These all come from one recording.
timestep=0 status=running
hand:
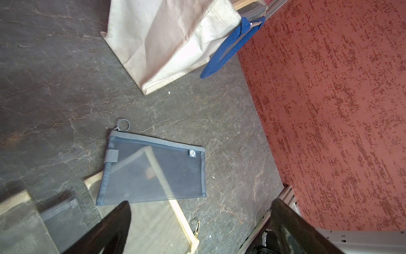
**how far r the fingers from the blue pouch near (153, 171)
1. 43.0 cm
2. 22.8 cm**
2

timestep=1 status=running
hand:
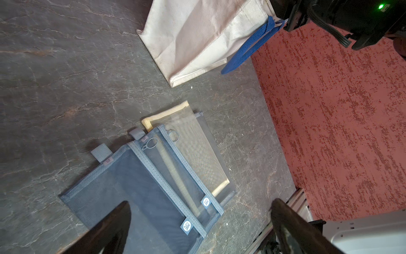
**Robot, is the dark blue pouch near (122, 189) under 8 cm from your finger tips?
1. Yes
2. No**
2

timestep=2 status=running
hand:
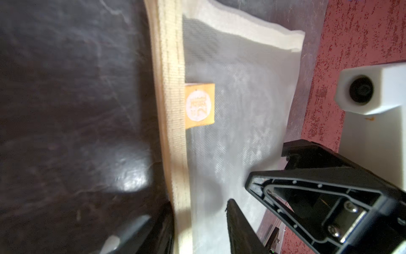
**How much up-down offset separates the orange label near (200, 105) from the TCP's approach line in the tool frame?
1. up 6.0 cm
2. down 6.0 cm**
1

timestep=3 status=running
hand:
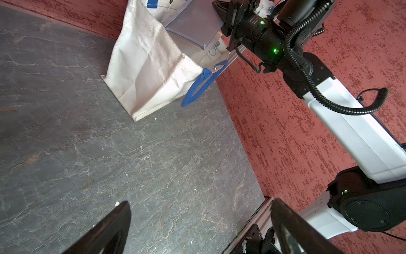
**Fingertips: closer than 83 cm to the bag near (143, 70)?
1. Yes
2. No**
1

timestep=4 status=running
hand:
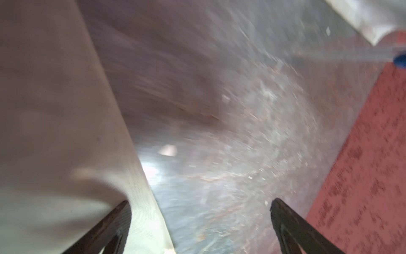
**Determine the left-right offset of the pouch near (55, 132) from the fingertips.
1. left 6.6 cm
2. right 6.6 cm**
1

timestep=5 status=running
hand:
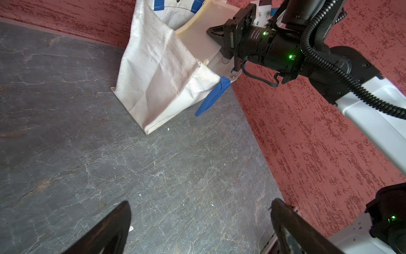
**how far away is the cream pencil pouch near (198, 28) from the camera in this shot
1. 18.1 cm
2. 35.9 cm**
2

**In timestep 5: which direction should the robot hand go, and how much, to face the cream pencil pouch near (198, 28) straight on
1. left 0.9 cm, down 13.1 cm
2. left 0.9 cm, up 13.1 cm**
2

